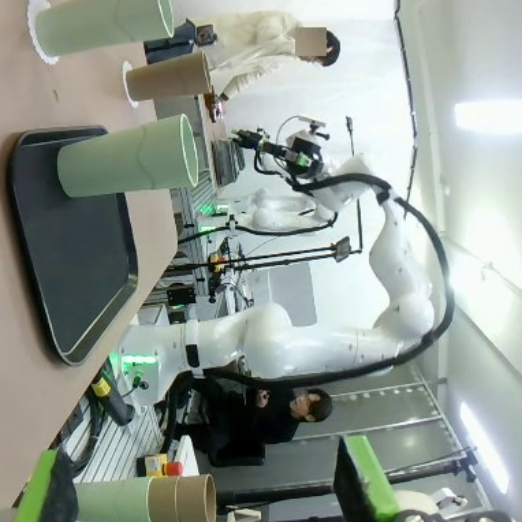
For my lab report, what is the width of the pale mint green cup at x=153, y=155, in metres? My estimate is 0.070 m.
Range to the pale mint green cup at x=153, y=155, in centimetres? It's about 53.5 cm away.
